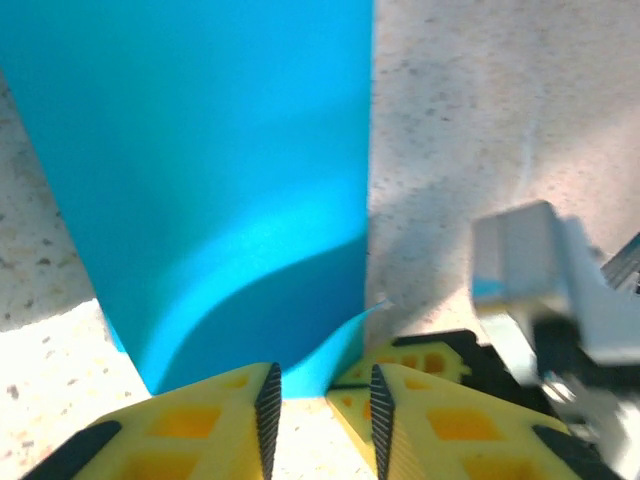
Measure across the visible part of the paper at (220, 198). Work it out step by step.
Physical size ≈ 10.2 cm
Opposite edges: (56, 198), (366, 198)
Size in pixels = 366 - 56 = 310 px
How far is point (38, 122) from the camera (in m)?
0.083
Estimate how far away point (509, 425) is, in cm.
6.2
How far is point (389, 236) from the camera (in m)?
0.175
